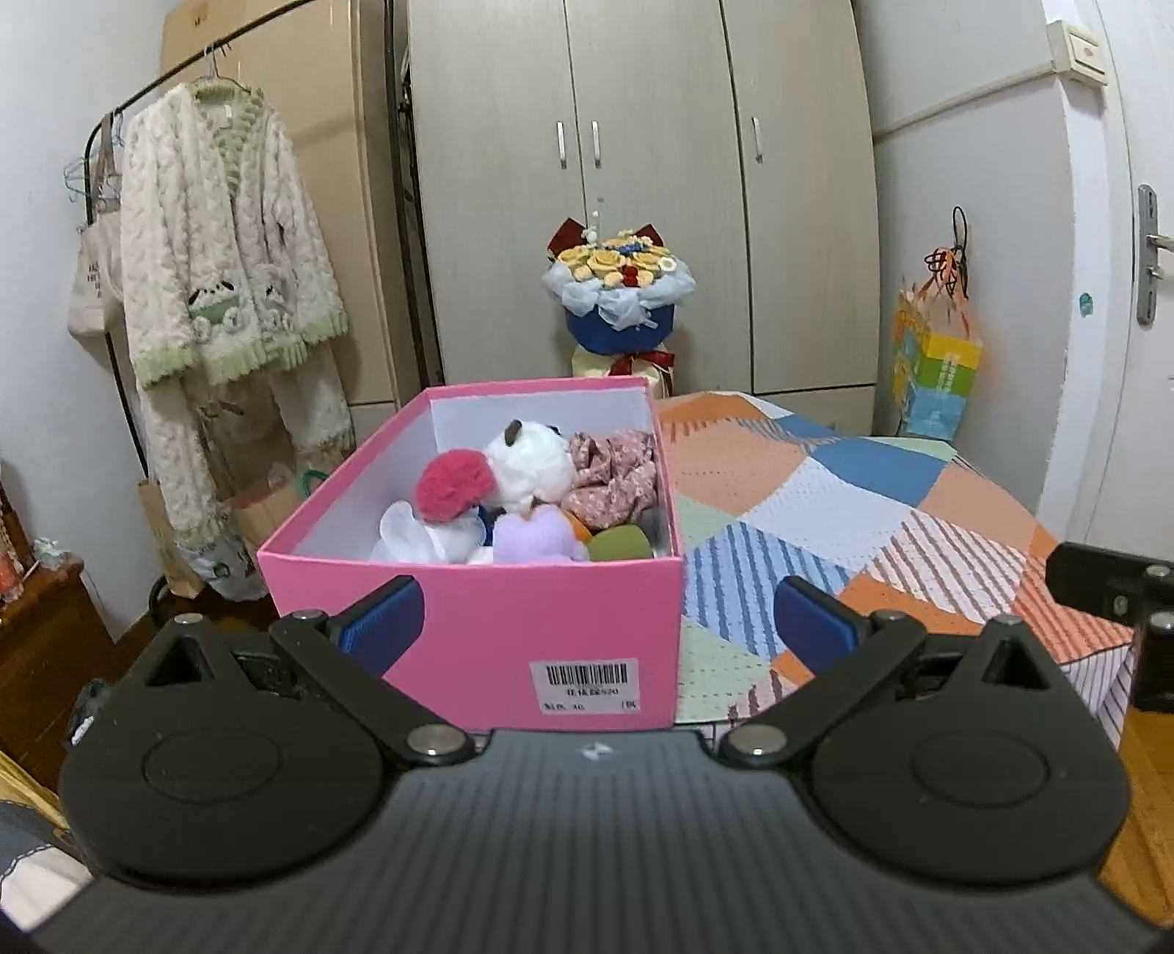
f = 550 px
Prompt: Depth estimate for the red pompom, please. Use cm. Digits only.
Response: 36.4

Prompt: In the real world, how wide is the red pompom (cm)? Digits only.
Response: 6.0

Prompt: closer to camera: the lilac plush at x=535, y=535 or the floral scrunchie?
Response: lilac plush

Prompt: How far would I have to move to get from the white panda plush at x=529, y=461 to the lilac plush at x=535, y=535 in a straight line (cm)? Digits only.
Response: 7.4

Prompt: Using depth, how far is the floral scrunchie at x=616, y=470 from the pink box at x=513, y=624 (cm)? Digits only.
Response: 19.0

